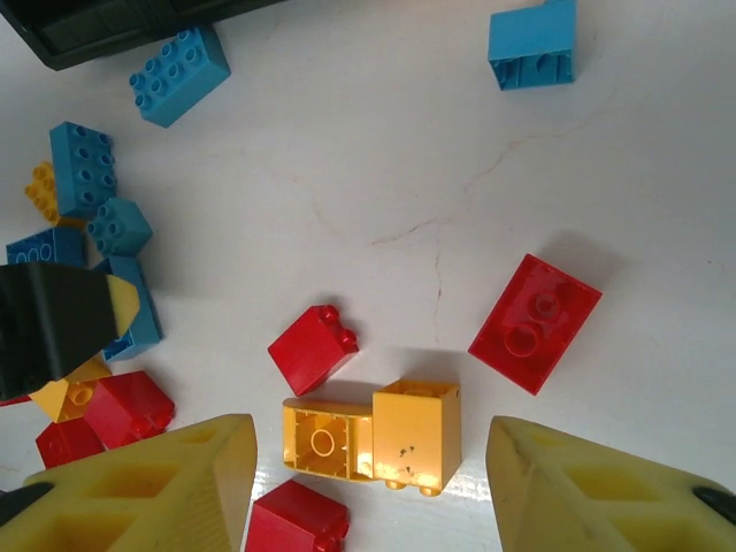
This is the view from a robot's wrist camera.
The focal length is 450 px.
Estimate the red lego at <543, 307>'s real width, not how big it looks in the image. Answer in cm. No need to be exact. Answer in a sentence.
That'd be about 3 cm.
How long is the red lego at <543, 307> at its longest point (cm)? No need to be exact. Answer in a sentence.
I'd guess 5 cm.
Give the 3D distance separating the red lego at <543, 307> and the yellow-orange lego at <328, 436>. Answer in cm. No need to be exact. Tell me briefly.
Around 12 cm, point to point.
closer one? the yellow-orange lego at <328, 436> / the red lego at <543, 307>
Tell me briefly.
The red lego, I think.
